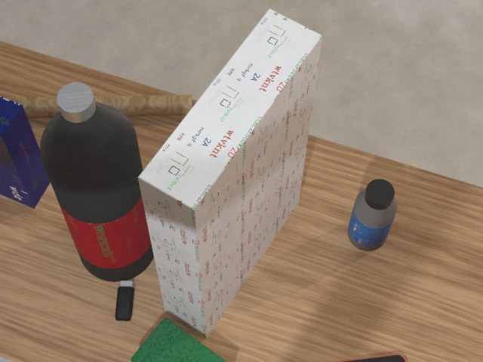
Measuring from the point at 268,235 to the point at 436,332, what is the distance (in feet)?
0.690

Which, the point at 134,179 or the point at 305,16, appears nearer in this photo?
the point at 134,179

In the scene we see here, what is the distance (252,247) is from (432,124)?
1.007 meters

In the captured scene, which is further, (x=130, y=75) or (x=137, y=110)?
(x=130, y=75)

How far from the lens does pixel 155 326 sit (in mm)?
992

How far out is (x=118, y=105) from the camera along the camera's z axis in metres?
1.092

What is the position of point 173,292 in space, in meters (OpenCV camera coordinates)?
(-0.068, 0.111, 0.911)

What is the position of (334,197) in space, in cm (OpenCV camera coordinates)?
(10.9, 1.9, 106.5)

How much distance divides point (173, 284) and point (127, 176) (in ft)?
0.419

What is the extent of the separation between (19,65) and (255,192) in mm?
447

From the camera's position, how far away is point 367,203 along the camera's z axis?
0.957m

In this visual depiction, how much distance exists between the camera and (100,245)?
36.37 inches

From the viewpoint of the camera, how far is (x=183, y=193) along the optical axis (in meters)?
0.703

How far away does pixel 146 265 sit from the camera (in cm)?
101.8

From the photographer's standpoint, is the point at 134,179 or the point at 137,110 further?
the point at 137,110

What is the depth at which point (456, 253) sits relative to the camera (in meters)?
1.033

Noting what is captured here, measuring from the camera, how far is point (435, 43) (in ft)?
6.448
